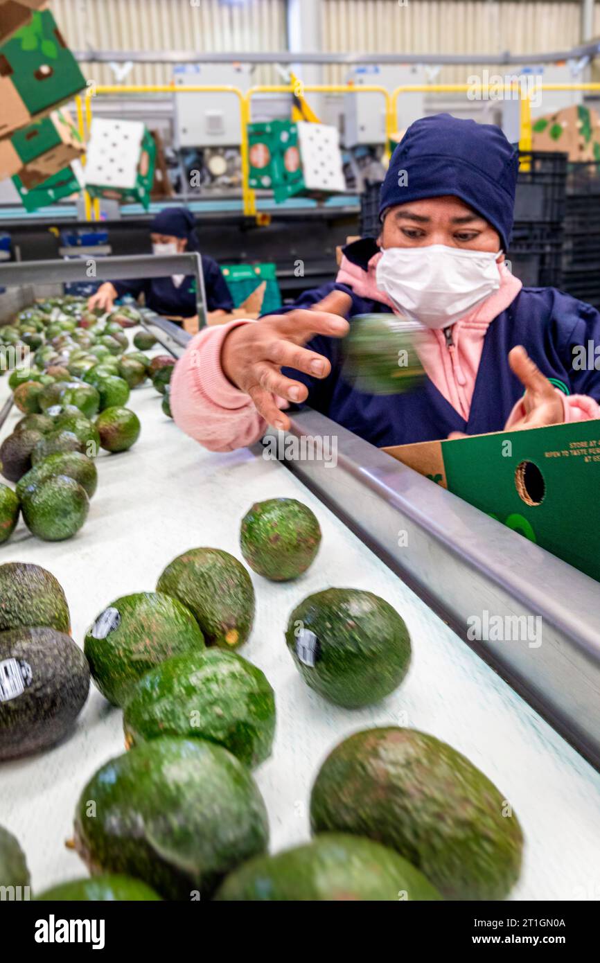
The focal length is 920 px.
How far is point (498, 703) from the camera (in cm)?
61.5
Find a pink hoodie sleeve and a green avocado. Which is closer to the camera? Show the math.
Pink hoodie sleeve: at (213, 395), depth ≈ 100.2 cm
Green avocado: at (330, 873), depth ≈ 46.4 cm
Comparison: 46.4 < 100.2
Answer: green avocado
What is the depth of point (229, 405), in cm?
101.1
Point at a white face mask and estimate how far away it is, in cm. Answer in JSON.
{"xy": [437, 281], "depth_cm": 107.5}
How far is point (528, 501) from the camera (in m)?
0.70
